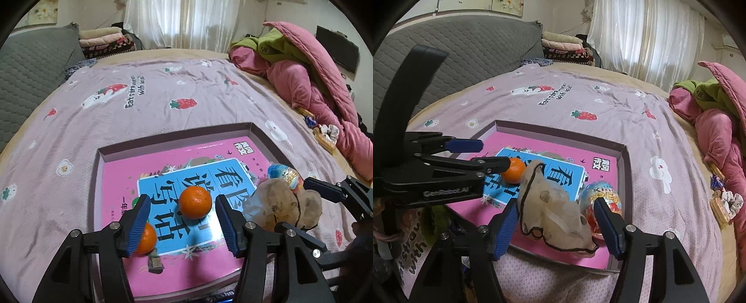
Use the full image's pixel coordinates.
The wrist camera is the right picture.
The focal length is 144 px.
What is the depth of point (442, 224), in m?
0.124
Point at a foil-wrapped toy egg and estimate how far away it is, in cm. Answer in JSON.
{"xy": [612, 197], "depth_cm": 14.4}
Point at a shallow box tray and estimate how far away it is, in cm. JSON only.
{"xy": [559, 134], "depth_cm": 29.1}
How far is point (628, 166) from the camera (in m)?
0.220
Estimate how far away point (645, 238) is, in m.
0.061
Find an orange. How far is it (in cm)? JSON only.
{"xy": [513, 173], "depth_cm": 19.7}
